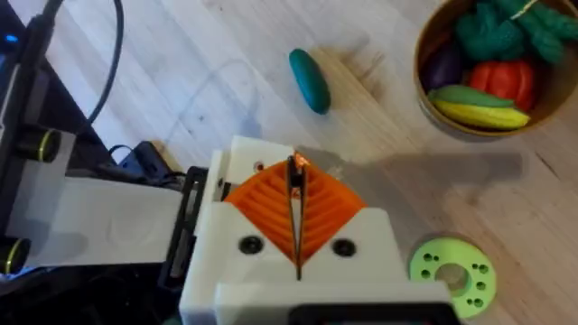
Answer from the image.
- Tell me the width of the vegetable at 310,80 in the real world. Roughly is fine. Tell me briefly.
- The real width of the vegetable at 310,80 is roughly 0.03 m.
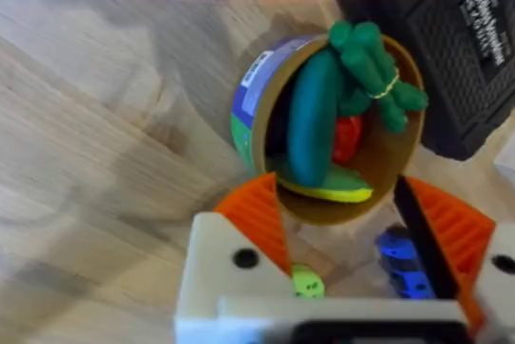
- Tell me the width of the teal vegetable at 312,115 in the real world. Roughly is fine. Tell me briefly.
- The real width of the teal vegetable at 312,115 is roughly 0.03 m.
